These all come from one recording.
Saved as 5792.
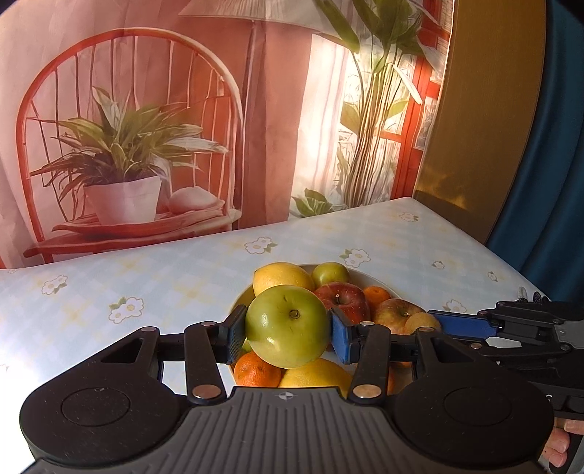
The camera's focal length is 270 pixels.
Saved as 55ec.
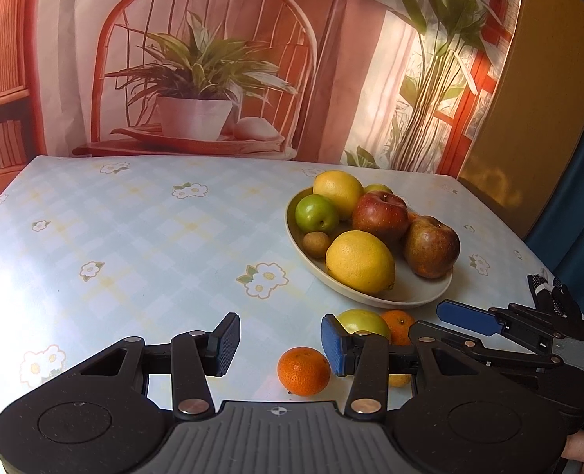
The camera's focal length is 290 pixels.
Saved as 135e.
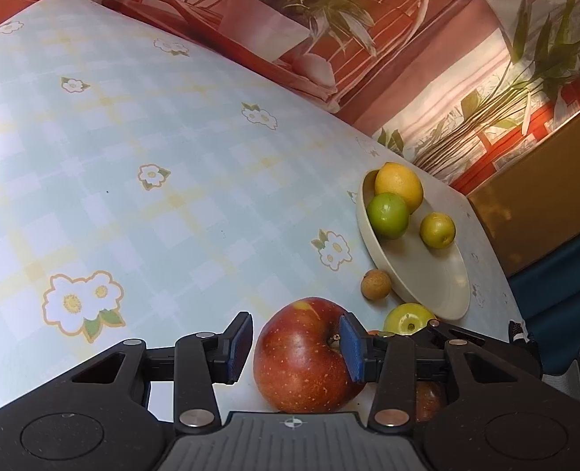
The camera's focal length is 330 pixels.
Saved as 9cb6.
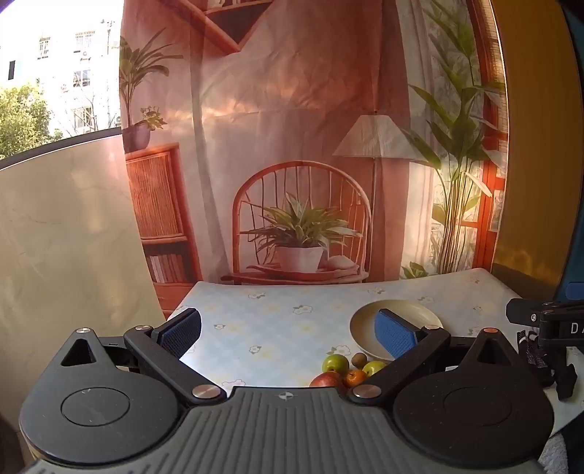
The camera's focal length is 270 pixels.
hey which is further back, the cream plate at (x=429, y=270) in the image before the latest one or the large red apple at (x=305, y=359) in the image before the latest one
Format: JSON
{"answer": "cream plate"}
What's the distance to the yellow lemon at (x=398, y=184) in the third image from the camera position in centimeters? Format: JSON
{"answer_cm": 34.6}
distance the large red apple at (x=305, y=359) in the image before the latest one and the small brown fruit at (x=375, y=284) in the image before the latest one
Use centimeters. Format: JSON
{"answer_cm": 14.6}
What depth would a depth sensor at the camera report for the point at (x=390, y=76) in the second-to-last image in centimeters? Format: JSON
{"answer_cm": 54.7}
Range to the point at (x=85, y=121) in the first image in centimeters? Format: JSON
{"answer_cm": 29.9}
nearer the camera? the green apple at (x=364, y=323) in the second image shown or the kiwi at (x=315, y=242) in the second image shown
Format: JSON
{"answer": "green apple"}
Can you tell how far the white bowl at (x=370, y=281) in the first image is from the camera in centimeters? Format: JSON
{"answer_cm": 30.2}
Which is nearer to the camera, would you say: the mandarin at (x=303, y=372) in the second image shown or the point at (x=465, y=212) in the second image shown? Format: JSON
{"answer": "mandarin at (x=303, y=372) in the second image shown"}
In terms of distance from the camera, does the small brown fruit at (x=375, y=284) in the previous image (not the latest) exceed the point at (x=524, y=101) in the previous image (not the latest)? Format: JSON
{"answer": false}
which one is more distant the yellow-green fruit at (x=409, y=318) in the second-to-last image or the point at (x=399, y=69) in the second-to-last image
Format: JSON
{"answer": "point at (x=399, y=69) in the second-to-last image"}
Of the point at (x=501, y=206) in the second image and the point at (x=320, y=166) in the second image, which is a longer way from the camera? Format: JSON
{"answer": "point at (x=501, y=206) in the second image"}
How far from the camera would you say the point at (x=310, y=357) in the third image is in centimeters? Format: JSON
{"answer_cm": 13.8}
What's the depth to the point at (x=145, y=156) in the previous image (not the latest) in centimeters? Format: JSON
{"answer_cm": 22.0}
